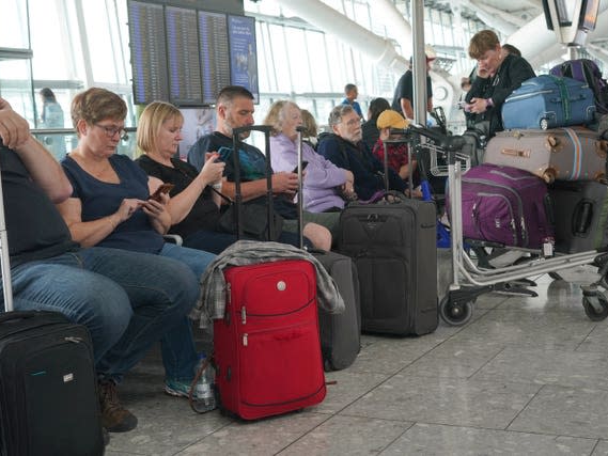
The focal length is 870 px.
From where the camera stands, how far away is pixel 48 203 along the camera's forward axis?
2623 millimetres

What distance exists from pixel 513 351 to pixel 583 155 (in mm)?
1311

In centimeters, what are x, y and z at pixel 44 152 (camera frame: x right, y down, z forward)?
(-78, -23, 260)

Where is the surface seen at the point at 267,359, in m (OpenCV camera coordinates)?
(-0.12, 0.42, 2.79)

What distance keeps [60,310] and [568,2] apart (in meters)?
5.60

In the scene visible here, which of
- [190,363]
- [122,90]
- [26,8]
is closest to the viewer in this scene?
[190,363]

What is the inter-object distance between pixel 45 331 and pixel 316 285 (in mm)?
1055

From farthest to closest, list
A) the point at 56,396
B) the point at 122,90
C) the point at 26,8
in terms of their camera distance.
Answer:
the point at 122,90 > the point at 26,8 > the point at 56,396

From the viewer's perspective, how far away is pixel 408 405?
2.95m

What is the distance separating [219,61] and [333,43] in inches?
689

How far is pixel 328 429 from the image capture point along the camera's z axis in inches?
107

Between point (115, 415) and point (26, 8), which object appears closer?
point (115, 415)

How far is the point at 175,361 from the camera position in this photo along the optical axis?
312 centimetres

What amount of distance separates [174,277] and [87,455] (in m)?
0.74

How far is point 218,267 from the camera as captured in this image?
9.20 ft

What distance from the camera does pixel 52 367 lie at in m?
2.16

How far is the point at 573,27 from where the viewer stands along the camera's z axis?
6828 mm

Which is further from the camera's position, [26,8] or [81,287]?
[26,8]

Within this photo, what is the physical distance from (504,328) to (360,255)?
2.52 feet

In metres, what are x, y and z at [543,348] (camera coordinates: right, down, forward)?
(1.01, 0.51, 3.68)

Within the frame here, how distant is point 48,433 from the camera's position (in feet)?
7.02

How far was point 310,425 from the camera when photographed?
2776 millimetres
